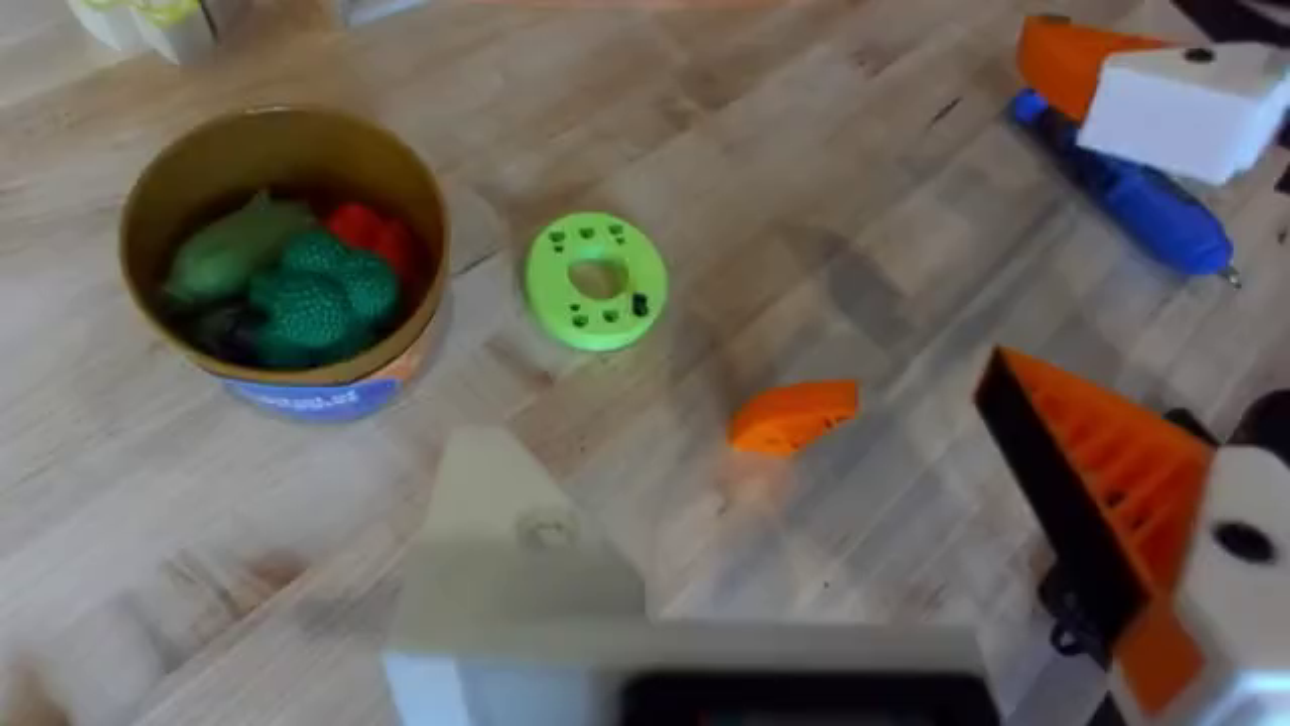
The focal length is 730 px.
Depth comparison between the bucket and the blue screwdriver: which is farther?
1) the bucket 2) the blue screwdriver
2)
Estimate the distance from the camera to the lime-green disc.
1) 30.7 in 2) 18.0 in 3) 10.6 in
2)
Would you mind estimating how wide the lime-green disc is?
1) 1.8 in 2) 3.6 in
2)
